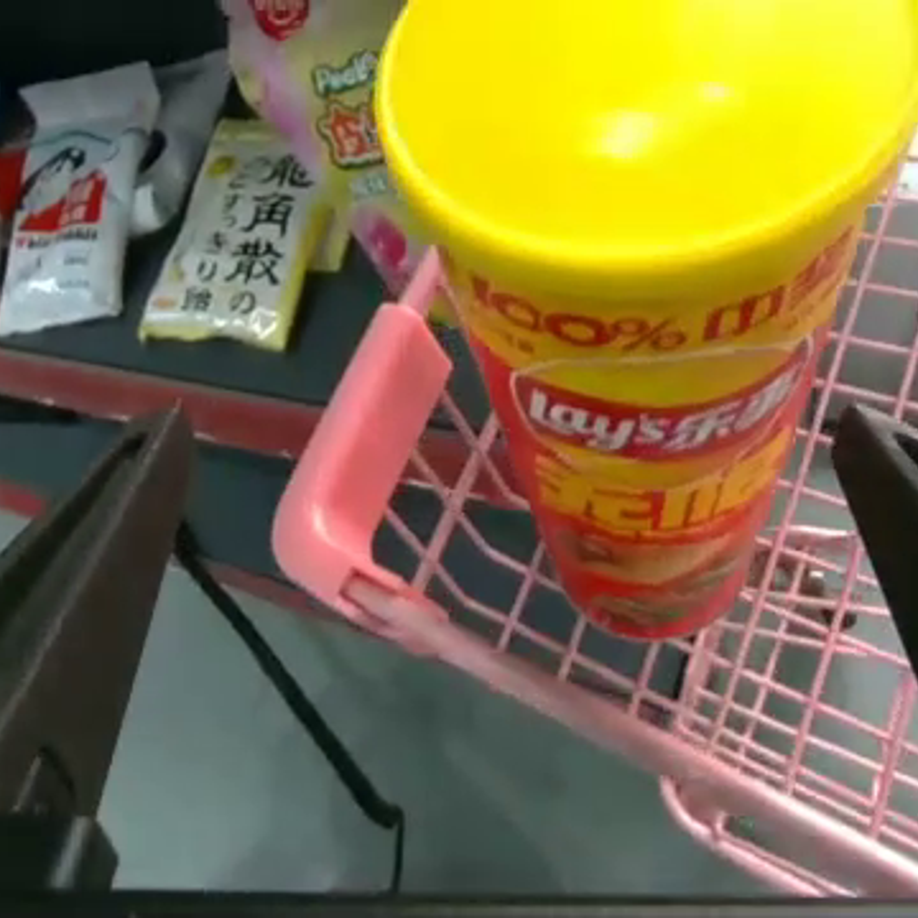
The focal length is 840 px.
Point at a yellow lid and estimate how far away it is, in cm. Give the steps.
Position in the image: (628, 138)
Edges: (386, 146), (903, 146)
Apparent size = 903 − 386 = 517 px
True size ≈ 6.0 cm
Depth = focal length × true size ÷ apparent size = 840 × 6.0 ÷ 517 = 9.7 cm
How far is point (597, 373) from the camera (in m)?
0.119
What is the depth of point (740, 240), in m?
0.094
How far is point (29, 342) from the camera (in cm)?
64.8
